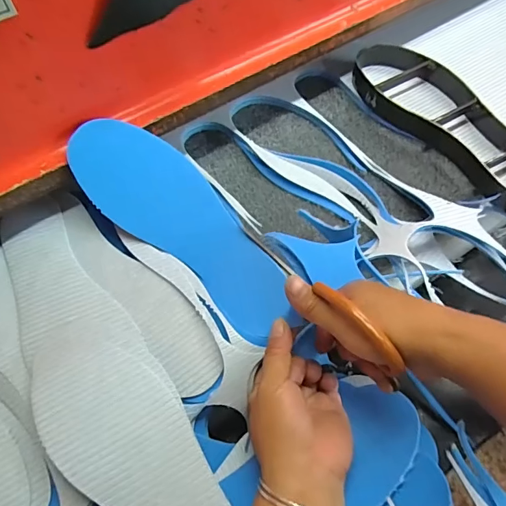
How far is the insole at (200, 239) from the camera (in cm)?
40.6
